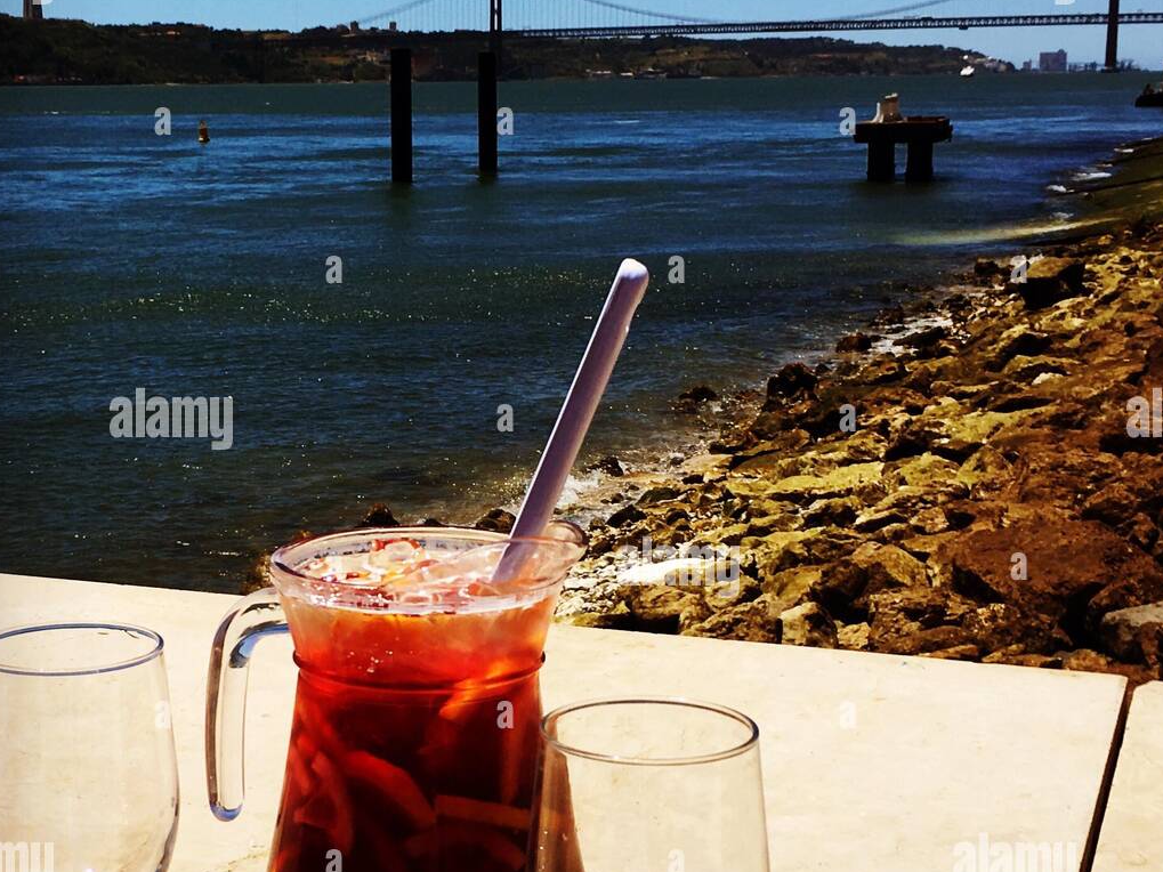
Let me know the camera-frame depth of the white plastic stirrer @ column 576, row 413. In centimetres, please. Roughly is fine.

It's 86cm away.

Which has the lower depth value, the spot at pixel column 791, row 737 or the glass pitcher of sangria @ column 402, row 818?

Should be the glass pitcher of sangria @ column 402, row 818.

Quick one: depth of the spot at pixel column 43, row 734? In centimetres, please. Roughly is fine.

It's roughly 90cm from the lens.

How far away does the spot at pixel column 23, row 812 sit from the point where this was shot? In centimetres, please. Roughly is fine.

Maybe 90cm.

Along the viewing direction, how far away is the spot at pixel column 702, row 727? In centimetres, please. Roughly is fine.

85cm, roughly.

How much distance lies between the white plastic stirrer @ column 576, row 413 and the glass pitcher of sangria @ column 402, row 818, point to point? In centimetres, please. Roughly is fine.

Close to 15cm.

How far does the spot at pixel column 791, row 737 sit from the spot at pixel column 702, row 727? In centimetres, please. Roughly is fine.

That's roughly 48cm.

